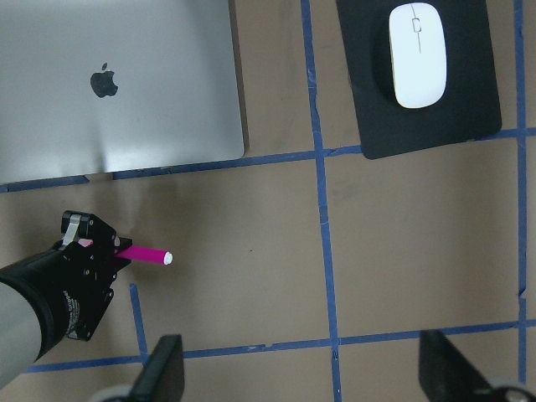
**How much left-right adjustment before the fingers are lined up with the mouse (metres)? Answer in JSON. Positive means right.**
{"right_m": 0.144}

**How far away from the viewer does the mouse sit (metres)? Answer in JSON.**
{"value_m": 0.417}

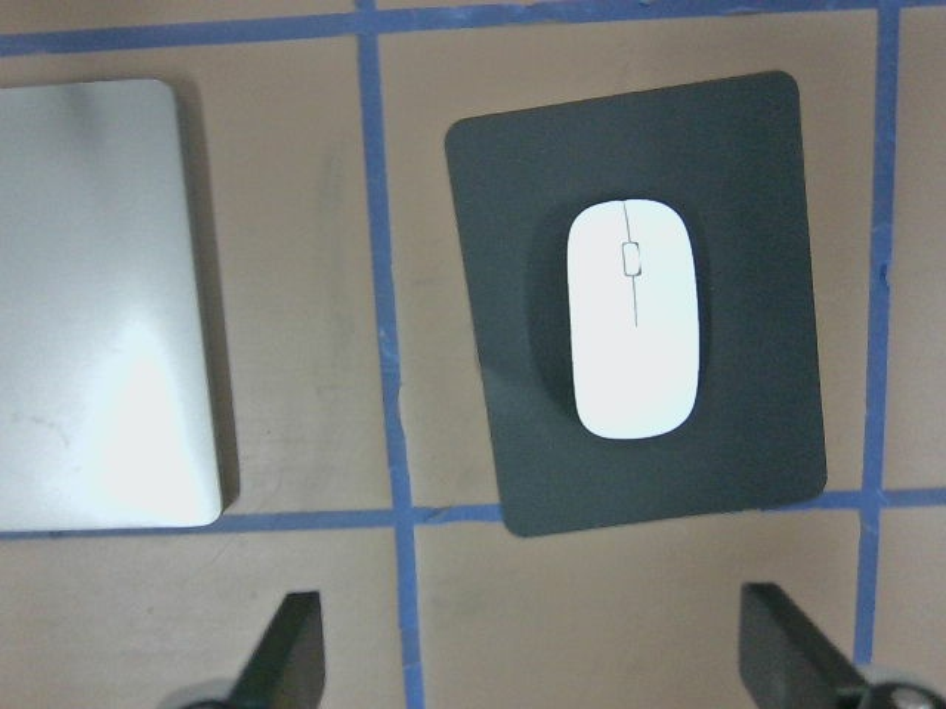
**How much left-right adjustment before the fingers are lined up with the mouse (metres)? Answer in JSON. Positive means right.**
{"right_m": 0.057}

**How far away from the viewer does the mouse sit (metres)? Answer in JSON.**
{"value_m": 0.305}

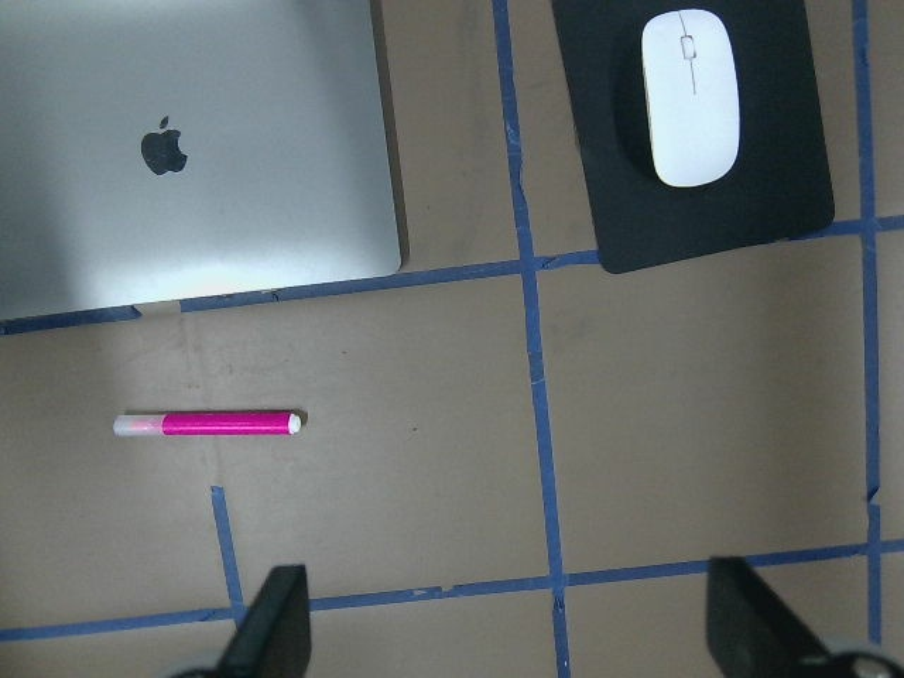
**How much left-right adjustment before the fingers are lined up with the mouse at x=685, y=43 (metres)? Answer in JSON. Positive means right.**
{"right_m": 0.134}

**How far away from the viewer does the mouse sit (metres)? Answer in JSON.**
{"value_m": 0.417}

